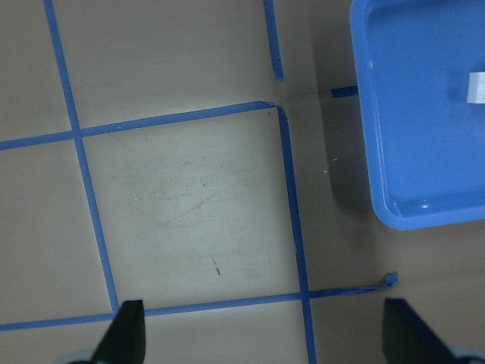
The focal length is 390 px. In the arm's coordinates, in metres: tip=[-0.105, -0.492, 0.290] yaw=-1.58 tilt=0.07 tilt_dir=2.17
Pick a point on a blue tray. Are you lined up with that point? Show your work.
Blue tray: pixel (427, 23)
Spot straight below the gripper: (261, 173)
Error right in the image: about 0.177 m
Error up in the image: about 0.162 m
Image right, in the arm's axes = (cos(yaw), sin(yaw)) = (cos(-1.58), sin(-1.58)) = (-0.009, -1.000)
Image up, in the arm's axes = (-sin(yaw), cos(yaw)) = (1.000, -0.009)
Move = error right * image right + error up * image up = 0.177 * (-0.009, -1.000) + 0.162 * (1.000, -0.009) = (0.160, -0.178) m
Goal = tip + move = (-0.105, -0.492) + (0.160, -0.178) = (0.055, -0.670) m
Length of the move = sqrt(0.160^2 + (-0.178)^2) = 0.239 m
Lined up (within 0.02 m)? 0.239 >= 0.02, so no
